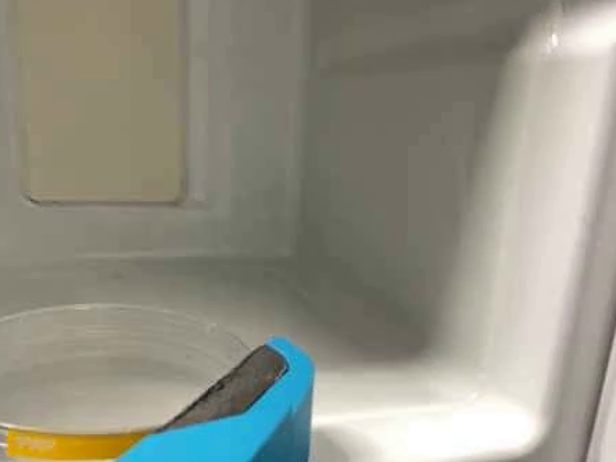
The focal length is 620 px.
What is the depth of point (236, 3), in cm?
38.0
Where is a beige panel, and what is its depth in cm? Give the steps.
Position in the image: (100, 86)
Endpoints: (17, 86), (187, 86)
Size in pixels = 187 - 17 = 170 px
Real size: about 9.9 cm
Depth = focal length * real size / size in pixels = 620 * 9.9 / 170 = 36.1 cm
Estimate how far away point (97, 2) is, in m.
0.36
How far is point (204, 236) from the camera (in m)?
0.42
